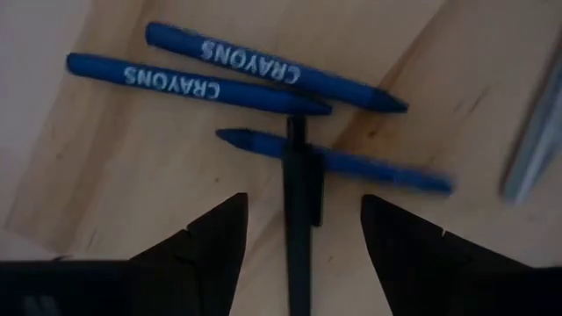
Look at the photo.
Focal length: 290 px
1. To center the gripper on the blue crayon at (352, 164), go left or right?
right
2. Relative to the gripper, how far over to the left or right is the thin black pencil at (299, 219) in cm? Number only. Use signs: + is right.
-0.4
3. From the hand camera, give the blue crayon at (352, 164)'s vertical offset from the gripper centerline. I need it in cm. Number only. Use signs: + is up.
1.9
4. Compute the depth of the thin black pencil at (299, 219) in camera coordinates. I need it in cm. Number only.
10.9
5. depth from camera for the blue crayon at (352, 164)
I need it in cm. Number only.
10.2
